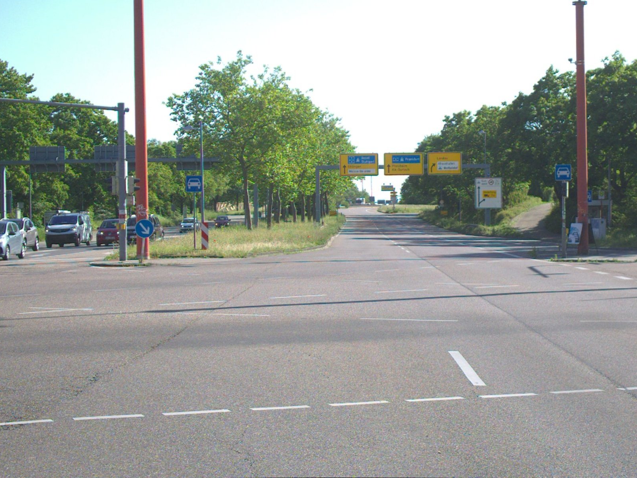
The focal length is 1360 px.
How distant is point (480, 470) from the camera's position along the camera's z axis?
853 centimetres

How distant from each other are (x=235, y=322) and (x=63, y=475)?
37.0ft

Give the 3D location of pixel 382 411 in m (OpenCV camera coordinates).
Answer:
(0.52, 1.39, 11.07)

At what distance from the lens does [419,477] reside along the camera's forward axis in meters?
8.29

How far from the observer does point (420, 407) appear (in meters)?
11.3

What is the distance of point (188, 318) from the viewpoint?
20416mm

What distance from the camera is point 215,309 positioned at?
22305 mm

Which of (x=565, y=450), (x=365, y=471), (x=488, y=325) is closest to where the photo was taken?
(x=365, y=471)

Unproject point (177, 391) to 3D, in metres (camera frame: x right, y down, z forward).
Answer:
(-1.25, 1.34, 12.13)

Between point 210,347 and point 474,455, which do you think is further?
point 210,347

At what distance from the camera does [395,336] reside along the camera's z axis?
17600 mm

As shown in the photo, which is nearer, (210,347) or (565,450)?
(565,450)

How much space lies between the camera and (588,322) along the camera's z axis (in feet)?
64.6

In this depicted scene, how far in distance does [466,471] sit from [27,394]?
503cm

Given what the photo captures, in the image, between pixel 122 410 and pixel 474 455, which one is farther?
pixel 122 410

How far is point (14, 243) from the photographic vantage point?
5086cm

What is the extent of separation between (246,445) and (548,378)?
4.64 metres

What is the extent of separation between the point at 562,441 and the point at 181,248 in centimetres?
4071

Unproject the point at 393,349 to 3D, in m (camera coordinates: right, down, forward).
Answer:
(0.87, 1.28, 15.88)

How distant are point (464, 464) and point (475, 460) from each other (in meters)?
0.24

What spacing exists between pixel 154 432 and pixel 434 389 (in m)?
3.30

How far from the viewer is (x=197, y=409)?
1112 cm

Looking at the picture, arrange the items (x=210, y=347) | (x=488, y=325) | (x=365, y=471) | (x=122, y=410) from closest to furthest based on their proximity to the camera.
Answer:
(x=365, y=471)
(x=122, y=410)
(x=210, y=347)
(x=488, y=325)
